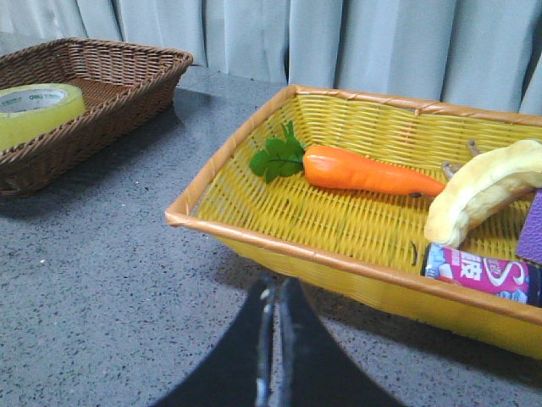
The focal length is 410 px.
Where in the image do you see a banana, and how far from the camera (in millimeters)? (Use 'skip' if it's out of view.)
column 483, row 190, 342 mm
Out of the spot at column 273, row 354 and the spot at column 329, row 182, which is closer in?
spot at column 273, row 354
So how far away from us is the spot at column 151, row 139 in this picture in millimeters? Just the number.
521
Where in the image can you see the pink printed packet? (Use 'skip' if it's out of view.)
column 474, row 270
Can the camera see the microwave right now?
nope
